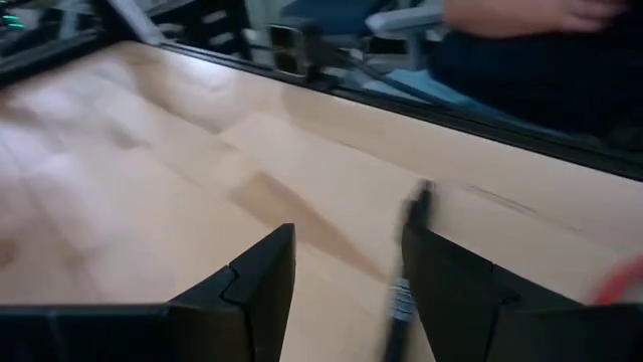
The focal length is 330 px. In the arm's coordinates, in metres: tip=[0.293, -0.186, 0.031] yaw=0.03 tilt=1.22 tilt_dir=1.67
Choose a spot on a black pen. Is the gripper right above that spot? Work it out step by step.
Black pen: at (402, 303)
Going straight down, the gripper lands at: (368, 314)
Error right in the image ≈ 0.015 m
Error up in the image ≈ 0.003 m
Image right, in the arm's axes = (cos(yaw), sin(yaw)) = (cos(0.03), sin(0.03)) = (1.000, 0.030)
Image up, in the arm's axes = (-sin(yaw), cos(yaw)) = (-0.030, 1.000)
Move = error right * image right + error up * image up = 0.015 * (1.000, 0.030) + 0.003 * (-0.030, 1.000) = (0.015, 0.003) m
Target = tip + move = (0.293, -0.186) + (0.015, 0.003) = (0.308, -0.183) m
Distance to move = sqrt(0.015^2 + 0.003^2) = 0.015 m
Lined up (within 0.02 m)? 0.015 < 0.02, so yes
